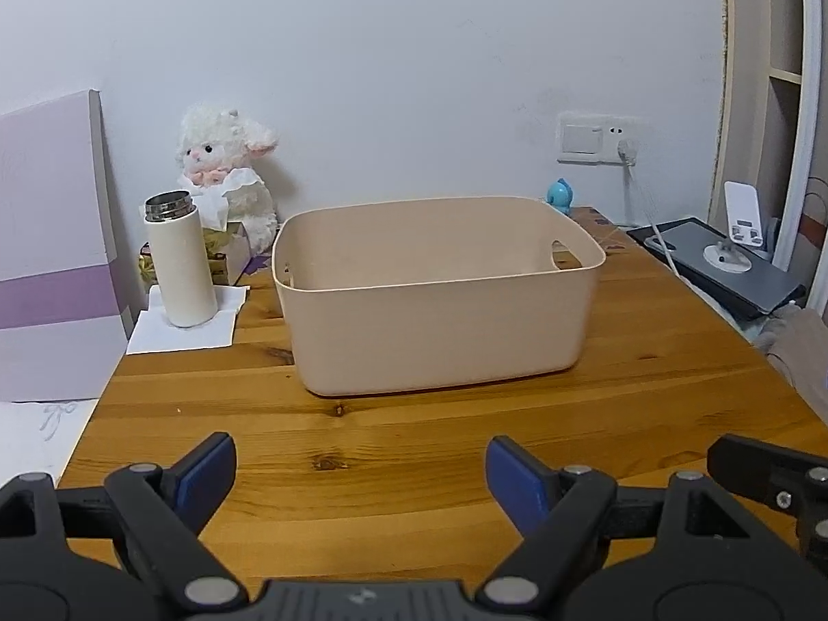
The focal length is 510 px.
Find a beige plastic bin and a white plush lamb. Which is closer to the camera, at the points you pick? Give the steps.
Beige plastic bin: at (441, 312), depth ≈ 40.3 cm
White plush lamb: at (225, 168), depth ≈ 70.6 cm
Comparison: 40.3 < 70.6
Closer: beige plastic bin
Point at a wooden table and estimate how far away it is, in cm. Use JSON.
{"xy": [362, 455], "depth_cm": 40.2}
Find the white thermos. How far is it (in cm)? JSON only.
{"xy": [181, 260], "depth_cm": 54.5}
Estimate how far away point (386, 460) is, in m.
0.39
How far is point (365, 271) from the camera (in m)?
0.59
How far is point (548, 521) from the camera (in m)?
0.08
